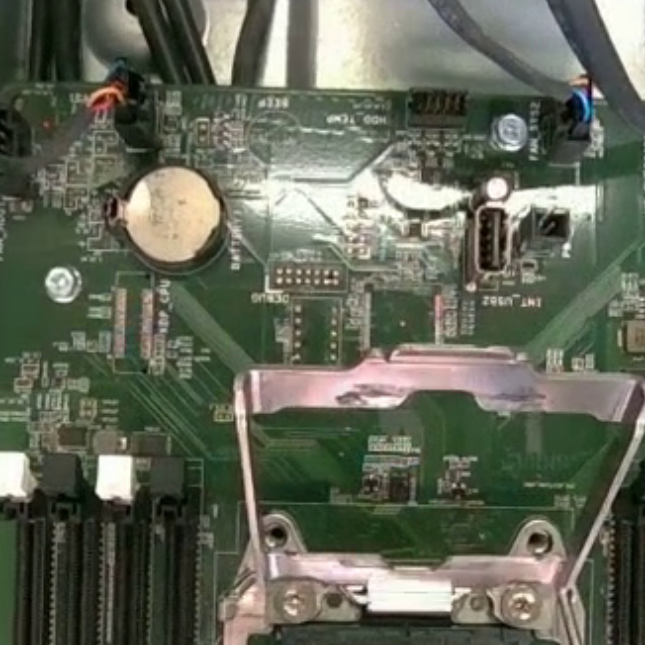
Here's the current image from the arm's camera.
Operator: At which pixel can you see the round coin battery, and how far away, in inches?
Robot: (175, 214), 6.4 inches
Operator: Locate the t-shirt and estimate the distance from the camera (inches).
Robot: t-shirt not found
